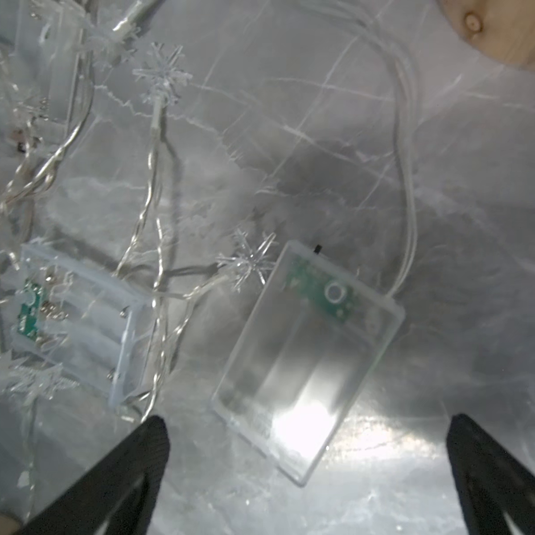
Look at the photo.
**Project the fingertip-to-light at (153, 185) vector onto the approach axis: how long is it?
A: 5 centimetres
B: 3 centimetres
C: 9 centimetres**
C

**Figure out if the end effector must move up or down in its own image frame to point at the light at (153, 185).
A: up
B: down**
A

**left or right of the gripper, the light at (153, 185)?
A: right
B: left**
B

